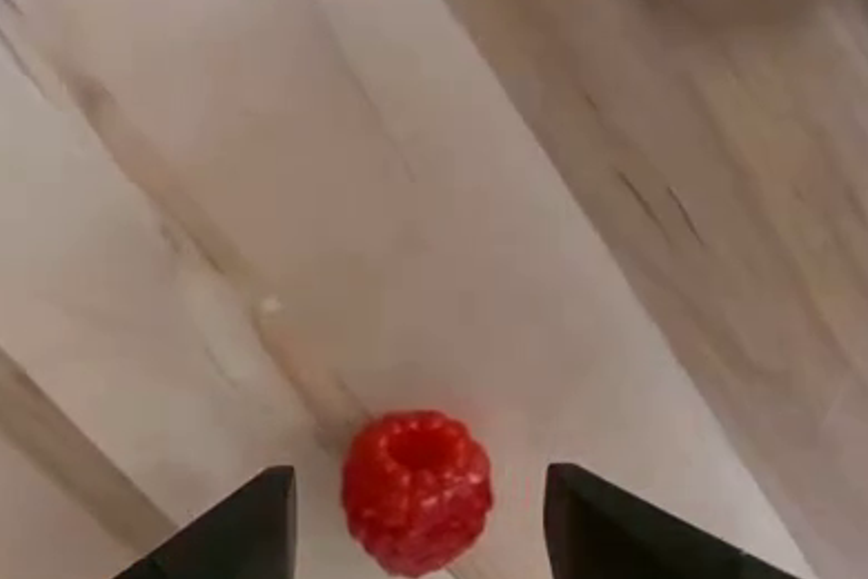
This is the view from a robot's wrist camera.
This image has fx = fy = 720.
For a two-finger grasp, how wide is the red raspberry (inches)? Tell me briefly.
Maybe 0.9 inches.

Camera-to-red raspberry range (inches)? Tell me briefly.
Approximately 4.2 inches.

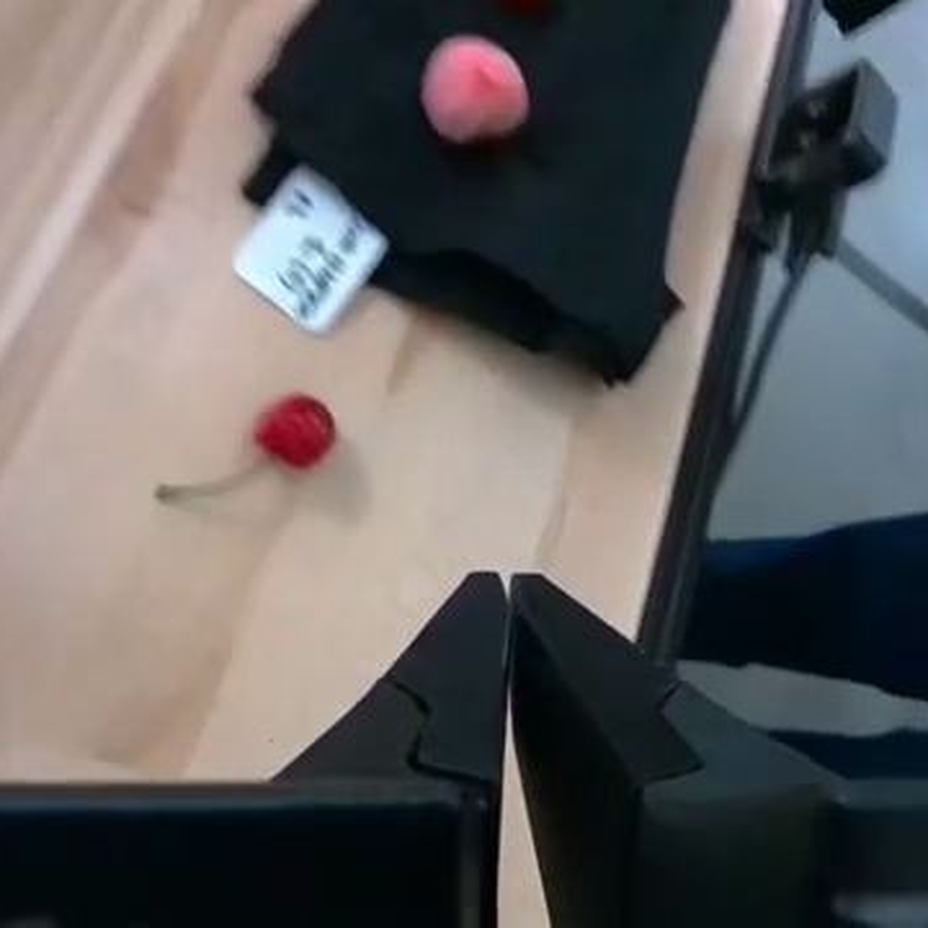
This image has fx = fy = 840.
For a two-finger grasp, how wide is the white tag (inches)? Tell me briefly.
Maybe 1.5 inches.

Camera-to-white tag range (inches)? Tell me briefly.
Approximately 10.6 inches.

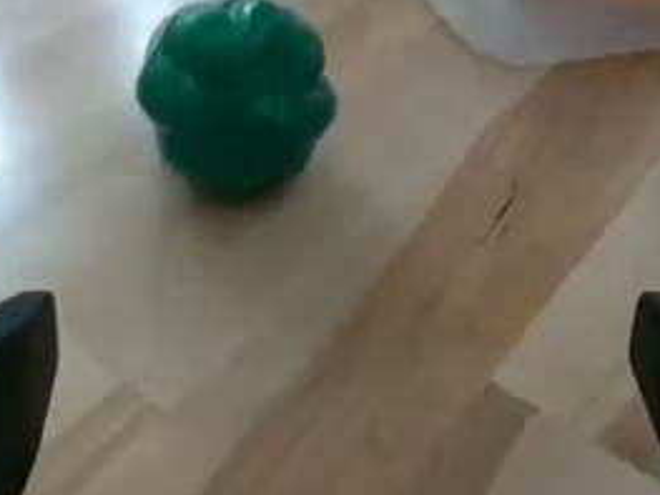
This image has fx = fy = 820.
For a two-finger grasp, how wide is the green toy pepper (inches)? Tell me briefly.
Maybe 1.7 inches.

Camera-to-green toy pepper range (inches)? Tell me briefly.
Approximately 7.3 inches.

